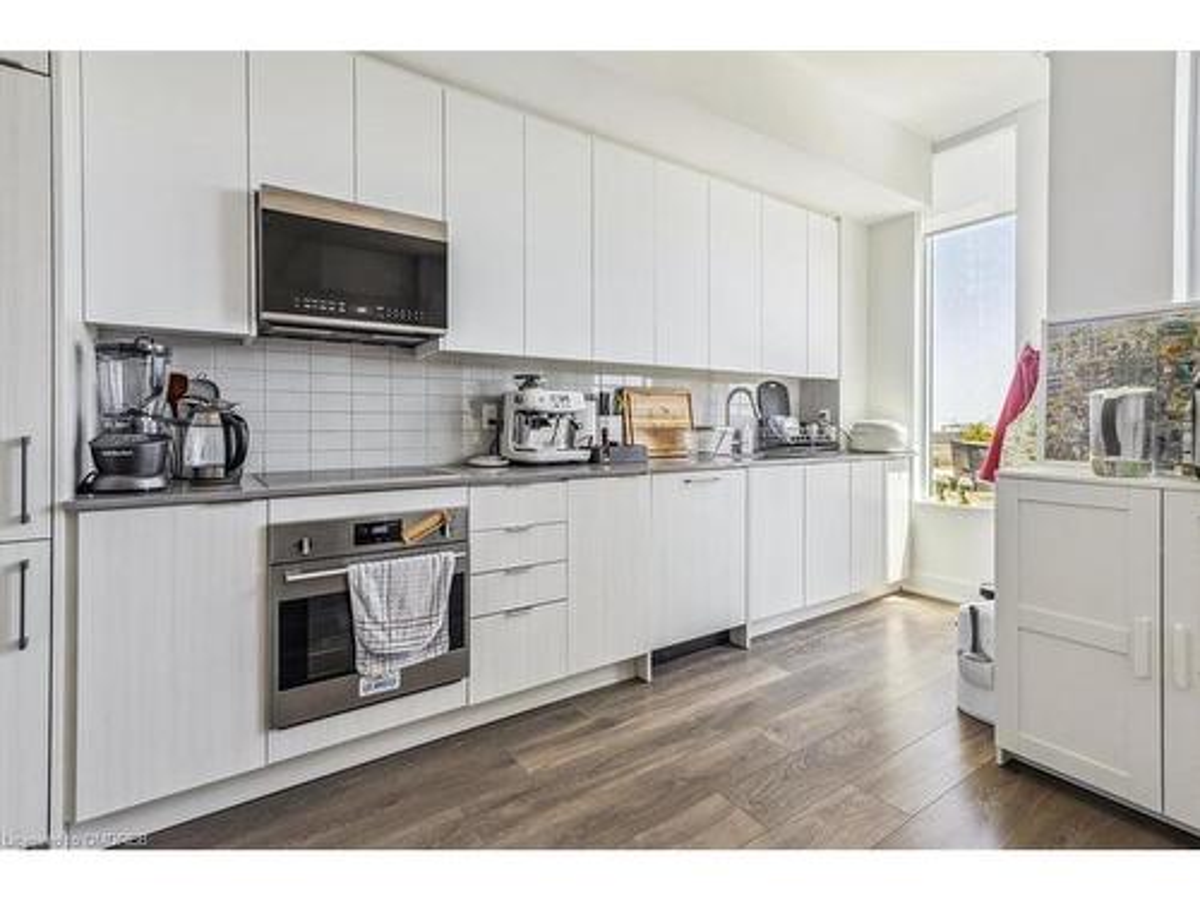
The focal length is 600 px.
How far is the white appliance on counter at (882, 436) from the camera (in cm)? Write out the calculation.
Edges: (847, 436), (907, 436)
True span ≈ 37.5 cm
Span in pixels = 907 − 847 = 60 px
Distance = focal length × true span ÷ span in pixels = 600 × 37.5 ÷ 60 = 375.0 cm
